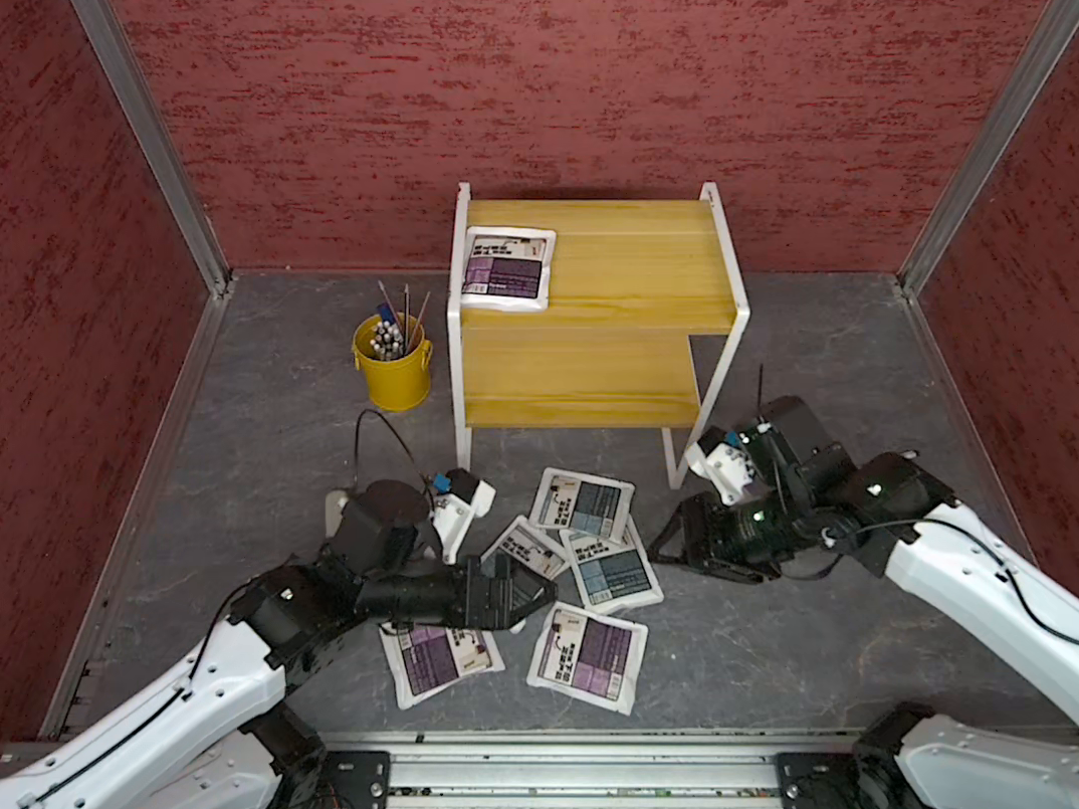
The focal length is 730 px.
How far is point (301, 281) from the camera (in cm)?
122.4
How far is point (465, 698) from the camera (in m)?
0.815
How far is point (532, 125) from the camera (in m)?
1.043
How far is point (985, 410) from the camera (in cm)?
109.1
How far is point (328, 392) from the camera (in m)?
1.071
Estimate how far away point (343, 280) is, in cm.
122.6
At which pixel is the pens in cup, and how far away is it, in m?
(391, 341), 0.925 m
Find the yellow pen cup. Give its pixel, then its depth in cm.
(401, 384), 102.7 cm
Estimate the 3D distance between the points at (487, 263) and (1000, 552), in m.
0.507
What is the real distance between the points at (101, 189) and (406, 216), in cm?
42.4
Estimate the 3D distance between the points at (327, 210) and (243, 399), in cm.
32.6
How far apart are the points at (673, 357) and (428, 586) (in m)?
0.432
